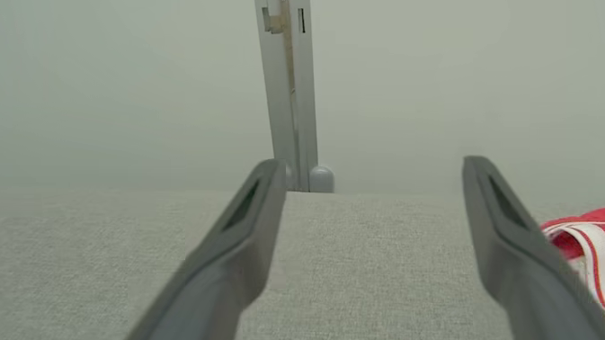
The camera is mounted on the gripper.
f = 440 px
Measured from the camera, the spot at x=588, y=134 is 63 cm away.
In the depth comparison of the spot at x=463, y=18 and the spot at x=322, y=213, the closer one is the spot at x=322, y=213.
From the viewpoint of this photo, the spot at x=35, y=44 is 74 cm away.
